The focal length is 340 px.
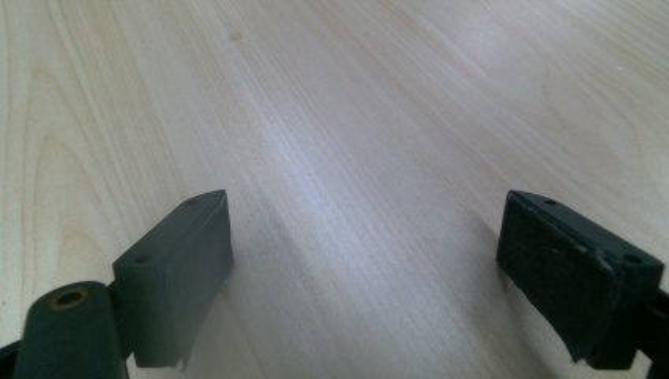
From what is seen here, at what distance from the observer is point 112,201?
114 mm

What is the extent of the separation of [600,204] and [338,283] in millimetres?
91

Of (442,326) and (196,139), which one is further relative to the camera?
(196,139)

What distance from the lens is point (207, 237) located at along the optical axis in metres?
0.08

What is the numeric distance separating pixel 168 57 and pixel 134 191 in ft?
0.22

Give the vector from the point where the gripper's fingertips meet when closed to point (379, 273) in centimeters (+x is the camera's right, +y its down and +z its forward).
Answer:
(0.5, 1.9, -1.0)

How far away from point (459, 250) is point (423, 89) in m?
0.07

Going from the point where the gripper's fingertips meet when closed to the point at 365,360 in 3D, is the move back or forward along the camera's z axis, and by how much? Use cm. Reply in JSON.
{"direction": "back", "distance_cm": 2.1}

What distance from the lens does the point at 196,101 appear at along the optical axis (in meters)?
0.14

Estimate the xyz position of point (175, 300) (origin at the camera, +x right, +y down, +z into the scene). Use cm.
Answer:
(-2.9, 2.1, 6.3)

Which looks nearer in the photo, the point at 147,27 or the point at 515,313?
the point at 515,313

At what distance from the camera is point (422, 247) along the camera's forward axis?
10.6cm

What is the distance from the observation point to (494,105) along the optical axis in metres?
0.13

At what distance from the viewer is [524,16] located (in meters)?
0.16

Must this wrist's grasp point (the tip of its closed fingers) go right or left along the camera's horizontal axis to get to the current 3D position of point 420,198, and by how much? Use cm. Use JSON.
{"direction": "right", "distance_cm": 2.0}

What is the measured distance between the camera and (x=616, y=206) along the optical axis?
4.43 inches

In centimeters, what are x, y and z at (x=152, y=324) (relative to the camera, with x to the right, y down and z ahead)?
(-3.3, 2.5, 6.2)

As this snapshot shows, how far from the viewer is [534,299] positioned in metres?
0.08

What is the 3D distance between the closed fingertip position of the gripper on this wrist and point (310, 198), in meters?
0.02

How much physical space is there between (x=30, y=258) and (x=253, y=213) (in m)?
0.07

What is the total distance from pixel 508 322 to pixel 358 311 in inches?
1.66

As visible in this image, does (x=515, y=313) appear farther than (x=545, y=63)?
No

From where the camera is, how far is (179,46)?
0.494 feet

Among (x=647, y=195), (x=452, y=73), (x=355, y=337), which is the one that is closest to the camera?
(x=355, y=337)

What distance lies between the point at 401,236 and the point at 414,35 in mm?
96

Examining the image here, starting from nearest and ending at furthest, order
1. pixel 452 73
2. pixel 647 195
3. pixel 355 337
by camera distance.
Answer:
pixel 355 337 < pixel 647 195 < pixel 452 73

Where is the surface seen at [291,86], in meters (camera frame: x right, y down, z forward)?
(-0.017, -0.042, 0.139)
